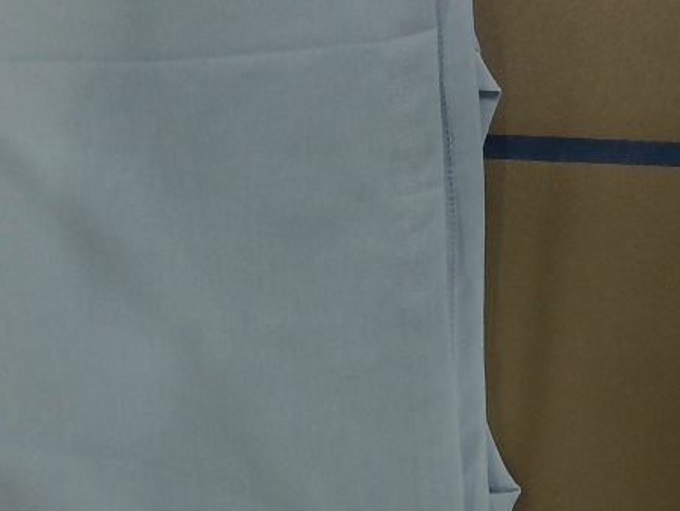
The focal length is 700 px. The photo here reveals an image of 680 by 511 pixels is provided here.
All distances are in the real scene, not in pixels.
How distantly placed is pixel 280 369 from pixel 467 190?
10.5cm

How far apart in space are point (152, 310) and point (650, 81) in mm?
222

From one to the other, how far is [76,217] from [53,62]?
0.220 feet

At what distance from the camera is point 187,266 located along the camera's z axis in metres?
0.293

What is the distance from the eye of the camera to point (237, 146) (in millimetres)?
293

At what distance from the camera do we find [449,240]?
0.281 m

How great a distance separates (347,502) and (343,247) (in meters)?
0.103

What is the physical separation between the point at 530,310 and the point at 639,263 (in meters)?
0.046

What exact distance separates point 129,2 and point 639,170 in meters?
0.222

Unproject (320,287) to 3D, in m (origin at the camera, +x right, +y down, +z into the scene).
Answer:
(-0.008, 0.013, 0.287)

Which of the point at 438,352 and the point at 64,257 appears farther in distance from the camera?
the point at 64,257

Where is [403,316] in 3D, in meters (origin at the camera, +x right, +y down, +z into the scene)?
(0.026, 0.025, 0.282)

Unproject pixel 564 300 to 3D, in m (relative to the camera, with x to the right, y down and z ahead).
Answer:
(0.089, 0.018, 0.276)

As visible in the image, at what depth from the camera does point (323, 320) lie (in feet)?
0.939

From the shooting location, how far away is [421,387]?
0.279 meters

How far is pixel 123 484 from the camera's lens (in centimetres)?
29.1

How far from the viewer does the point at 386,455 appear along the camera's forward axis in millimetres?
279

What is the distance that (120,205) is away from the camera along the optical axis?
0.298 m

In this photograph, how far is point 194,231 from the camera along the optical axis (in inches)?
11.55
